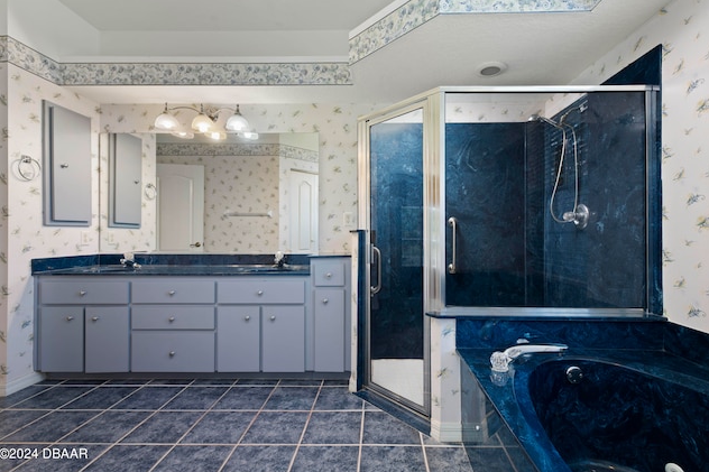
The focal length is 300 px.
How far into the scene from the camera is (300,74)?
90.7 inches

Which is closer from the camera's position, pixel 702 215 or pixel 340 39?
pixel 702 215

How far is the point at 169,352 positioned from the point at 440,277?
6.67 feet

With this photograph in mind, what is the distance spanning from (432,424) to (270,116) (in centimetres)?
259

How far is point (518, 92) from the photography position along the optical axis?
5.37 feet

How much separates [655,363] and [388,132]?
1.85m

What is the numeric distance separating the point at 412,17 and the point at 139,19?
2175mm

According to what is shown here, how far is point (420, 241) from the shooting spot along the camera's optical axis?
76.0 inches

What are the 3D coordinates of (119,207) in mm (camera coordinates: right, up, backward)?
(-2079, 248, -2704)

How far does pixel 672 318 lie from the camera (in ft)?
4.71

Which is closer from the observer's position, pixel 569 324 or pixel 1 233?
pixel 569 324

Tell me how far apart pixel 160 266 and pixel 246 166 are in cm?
117

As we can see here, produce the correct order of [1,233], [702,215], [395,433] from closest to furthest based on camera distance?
[702,215] < [395,433] < [1,233]

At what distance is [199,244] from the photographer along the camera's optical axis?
107 inches

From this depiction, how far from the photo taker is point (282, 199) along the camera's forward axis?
2.65 m

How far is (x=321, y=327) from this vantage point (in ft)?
7.49

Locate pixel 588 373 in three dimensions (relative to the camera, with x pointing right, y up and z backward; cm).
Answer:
(99, -59, -128)

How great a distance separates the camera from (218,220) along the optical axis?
8.80 ft

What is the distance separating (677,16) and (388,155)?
5.00 feet

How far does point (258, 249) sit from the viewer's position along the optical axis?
2.69m

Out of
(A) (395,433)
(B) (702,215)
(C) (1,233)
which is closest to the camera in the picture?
(B) (702,215)

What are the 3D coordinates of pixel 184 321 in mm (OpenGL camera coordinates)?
(-1266, -636, -2272)

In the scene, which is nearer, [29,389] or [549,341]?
[549,341]
